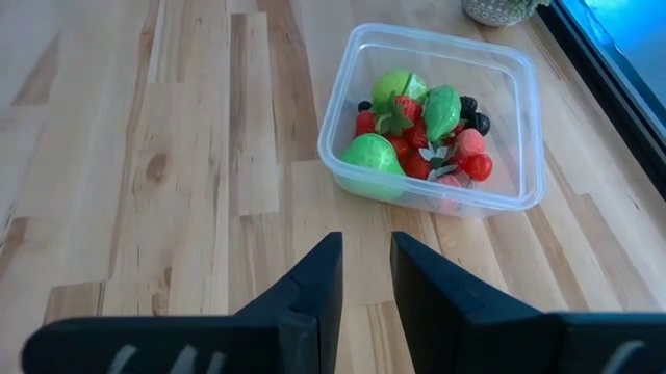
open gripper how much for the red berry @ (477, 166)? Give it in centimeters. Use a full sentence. The physical width of the red berry @ (477, 166) comes out to 2.4 centimeters.
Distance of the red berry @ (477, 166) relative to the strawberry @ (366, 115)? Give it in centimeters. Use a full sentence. Measured point to point, the strawberry @ (366, 115) and the red berry @ (477, 166) are 11.1 centimeters apart.
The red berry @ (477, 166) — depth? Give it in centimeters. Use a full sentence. The estimated depth of the red berry @ (477, 166) from the camera is 30.5 centimeters.
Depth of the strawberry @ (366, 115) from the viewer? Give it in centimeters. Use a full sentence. In this image, the depth of the strawberry @ (366, 115) is roughly 32.0 centimeters.
